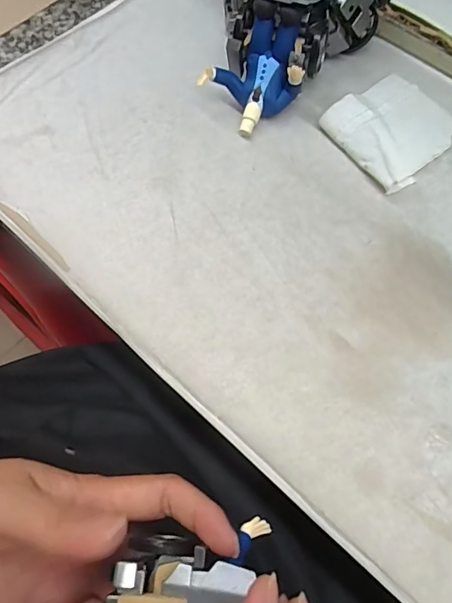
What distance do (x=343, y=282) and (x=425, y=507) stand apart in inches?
3.91

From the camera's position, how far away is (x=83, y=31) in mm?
284

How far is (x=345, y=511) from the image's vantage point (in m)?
0.18

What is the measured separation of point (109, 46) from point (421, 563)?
1.021 feet

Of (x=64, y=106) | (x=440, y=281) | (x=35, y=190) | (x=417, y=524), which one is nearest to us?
(x=417, y=524)

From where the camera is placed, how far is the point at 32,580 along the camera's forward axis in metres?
0.20

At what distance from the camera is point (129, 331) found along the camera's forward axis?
0.21 m

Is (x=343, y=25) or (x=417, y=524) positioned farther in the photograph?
(x=343, y=25)

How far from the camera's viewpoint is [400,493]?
0.590 feet

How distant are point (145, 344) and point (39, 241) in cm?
7.9

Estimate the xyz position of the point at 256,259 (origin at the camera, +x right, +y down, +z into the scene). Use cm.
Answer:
(1.5, -2.0, 22.4)

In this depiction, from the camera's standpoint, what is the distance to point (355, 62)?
0.27 m

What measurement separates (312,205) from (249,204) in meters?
0.03

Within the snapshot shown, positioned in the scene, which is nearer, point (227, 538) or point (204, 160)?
point (227, 538)

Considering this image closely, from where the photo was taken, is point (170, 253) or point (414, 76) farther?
point (414, 76)

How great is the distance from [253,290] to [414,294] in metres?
0.07

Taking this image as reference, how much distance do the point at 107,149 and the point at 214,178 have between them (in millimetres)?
61

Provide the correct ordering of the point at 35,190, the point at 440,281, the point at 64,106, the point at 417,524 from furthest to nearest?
the point at 64,106 > the point at 35,190 > the point at 440,281 > the point at 417,524

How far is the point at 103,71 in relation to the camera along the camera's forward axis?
27.9cm

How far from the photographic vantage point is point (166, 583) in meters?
0.17

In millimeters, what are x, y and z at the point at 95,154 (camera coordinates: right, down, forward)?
(-70, -79, 252)

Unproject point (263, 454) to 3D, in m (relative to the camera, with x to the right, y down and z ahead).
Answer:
(0.015, 0.062, 0.189)

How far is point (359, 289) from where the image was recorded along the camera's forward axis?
21.6cm
